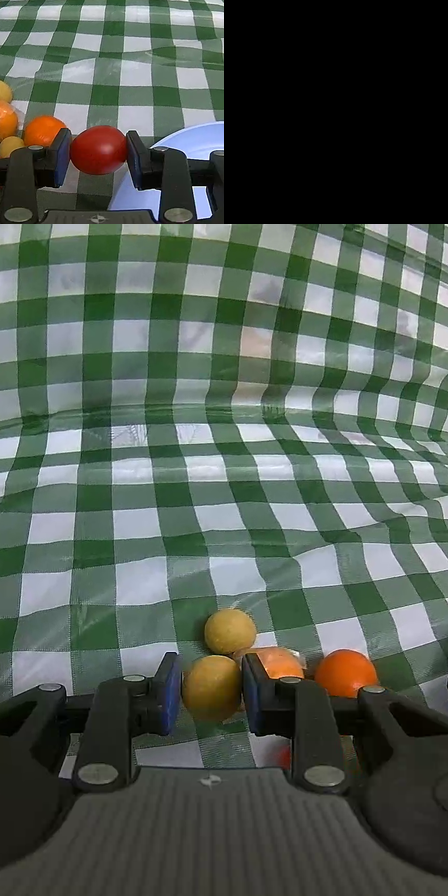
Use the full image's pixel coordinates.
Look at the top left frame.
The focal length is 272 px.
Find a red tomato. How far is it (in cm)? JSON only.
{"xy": [98, 149], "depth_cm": 12.7}
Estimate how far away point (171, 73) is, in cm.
28.4
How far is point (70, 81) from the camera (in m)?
0.280
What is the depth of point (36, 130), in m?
0.215
